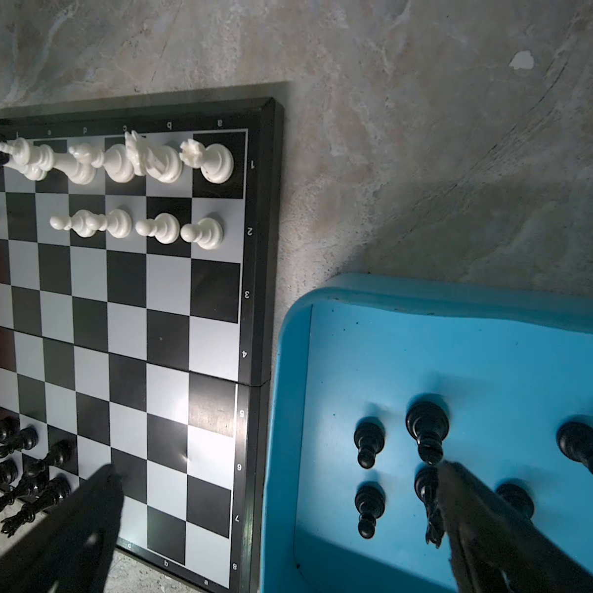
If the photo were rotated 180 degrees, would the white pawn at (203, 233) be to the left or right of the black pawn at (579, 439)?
right
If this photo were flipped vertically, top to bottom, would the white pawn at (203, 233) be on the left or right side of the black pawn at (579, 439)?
left
